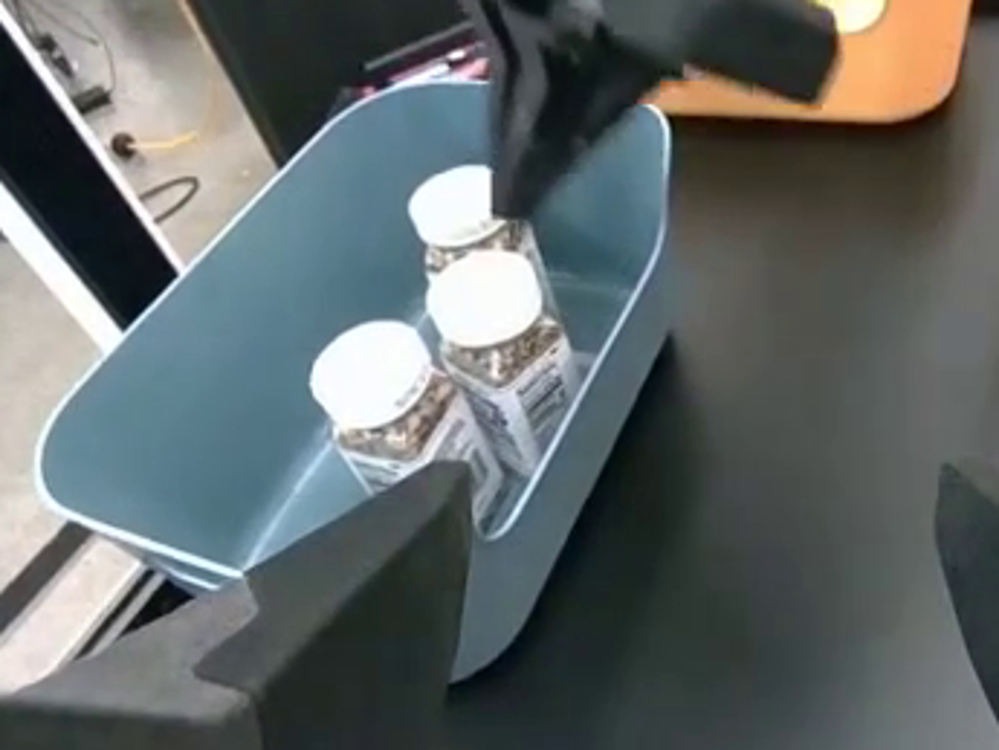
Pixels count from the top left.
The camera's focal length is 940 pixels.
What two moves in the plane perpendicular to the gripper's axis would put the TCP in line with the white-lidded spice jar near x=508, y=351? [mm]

It's 59 millimetres to the left and 86 millimetres down.

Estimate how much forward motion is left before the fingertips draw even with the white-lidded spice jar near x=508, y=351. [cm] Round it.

27 centimetres in the pointing direction.

